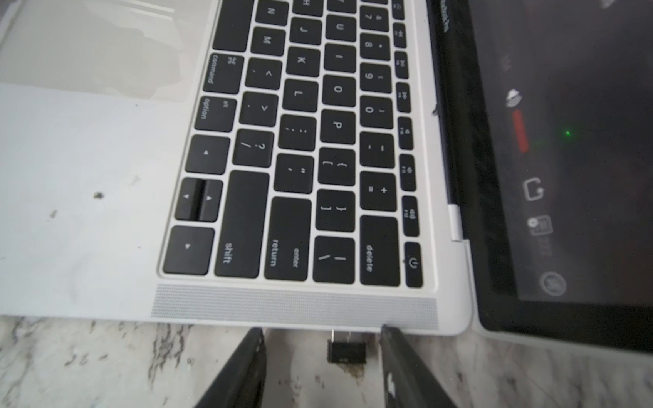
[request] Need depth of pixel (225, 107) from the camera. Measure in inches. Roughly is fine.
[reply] 5 in, roughly.
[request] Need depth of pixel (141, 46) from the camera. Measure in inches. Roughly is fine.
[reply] 5 in, roughly.
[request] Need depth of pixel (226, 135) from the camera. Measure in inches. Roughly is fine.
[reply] 4 in, roughly.
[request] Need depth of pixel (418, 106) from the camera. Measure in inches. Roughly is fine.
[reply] 5 in, roughly.
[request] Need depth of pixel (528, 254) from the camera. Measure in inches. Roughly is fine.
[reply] 4 in, roughly.
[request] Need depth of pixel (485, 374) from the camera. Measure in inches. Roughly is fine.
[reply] 4 in, roughly.
